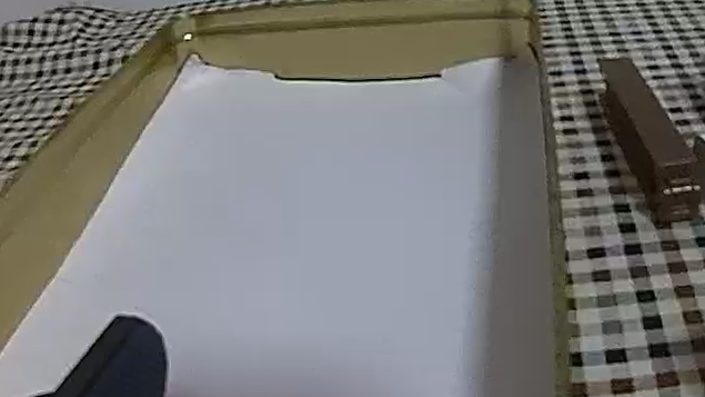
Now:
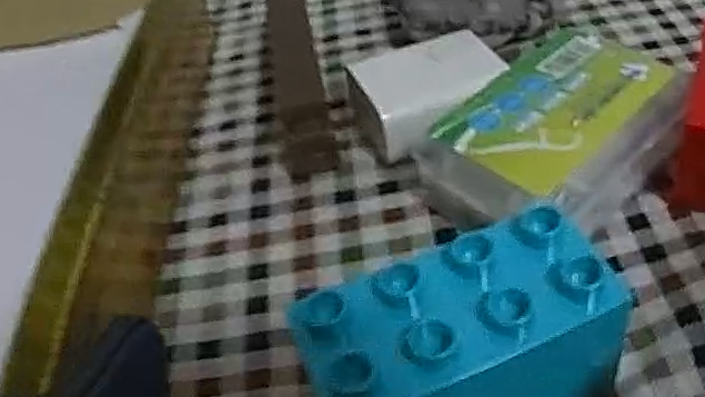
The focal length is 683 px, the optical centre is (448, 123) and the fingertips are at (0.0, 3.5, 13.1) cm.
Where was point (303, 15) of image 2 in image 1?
[643, 87]
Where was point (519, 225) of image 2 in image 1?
out of view
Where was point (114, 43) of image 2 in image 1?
[450, 91]
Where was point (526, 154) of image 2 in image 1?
out of view
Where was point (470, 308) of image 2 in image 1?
out of view
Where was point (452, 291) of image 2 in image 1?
out of view
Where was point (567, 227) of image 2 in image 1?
out of view
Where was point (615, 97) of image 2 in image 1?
out of view
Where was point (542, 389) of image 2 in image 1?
out of view
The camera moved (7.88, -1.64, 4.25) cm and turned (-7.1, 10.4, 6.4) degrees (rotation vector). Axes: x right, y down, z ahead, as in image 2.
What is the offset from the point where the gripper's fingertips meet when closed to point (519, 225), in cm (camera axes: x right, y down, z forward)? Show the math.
In image 1: out of view, so can't triangulate
Depth ~ 12.9 cm
Right of the camera = (x - centre x) * depth / focal length = (519 - 448) * 12.9 / 683 = 1.3 cm
Down from the camera = (y - centre y) * depth / focal length = (225 - 123) * 12.9 / 683 = 1.9 cm
From the fingertips = (right, down, depth) - fingertips = (1.3, 1.9, 12.9) - (0.0, 3.5, 13.1) = (1.3, -1.6, -0.2) cm
Is that point where the fingertips would close? maybe
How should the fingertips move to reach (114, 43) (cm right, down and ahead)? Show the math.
In image 1: (450, 91)
Lens distortion: too large to triangulate
Depth ~ 26.5 cm
Right of the camera ~ -14.2 cm
Down from the camera ~ -3.4 cm
From the fingertips = (right, down, depth) - fingertips = (-14.2, -3.4, 26.5) - (0.0, 3.5, 13.1) = (-14.2, -6.9, 13.4) cm
Is that point where the fingertips would close? no
